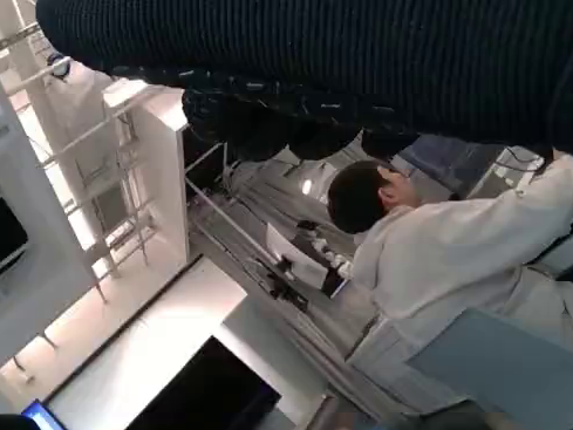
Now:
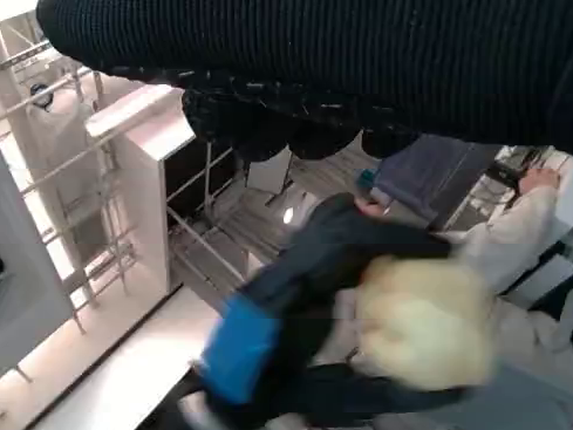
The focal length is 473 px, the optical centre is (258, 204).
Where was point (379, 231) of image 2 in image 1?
moved
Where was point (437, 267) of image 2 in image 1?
moved
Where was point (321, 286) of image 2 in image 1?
moved
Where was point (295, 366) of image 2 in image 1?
moved
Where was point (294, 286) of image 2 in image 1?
moved
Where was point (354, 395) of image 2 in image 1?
moved
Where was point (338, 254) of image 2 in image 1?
moved
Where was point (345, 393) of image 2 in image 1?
moved
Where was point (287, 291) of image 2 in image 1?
moved
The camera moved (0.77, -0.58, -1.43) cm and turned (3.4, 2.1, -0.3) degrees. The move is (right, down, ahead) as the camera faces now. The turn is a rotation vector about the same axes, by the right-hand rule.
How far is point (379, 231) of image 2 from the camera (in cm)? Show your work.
Same point in image 1: it moved, so can't triangulate
Depth by eye: about 18.9 cm
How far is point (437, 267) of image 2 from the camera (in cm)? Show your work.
Same point in image 1: it moved, so can't triangulate
Depth by eye: about 17.8 cm
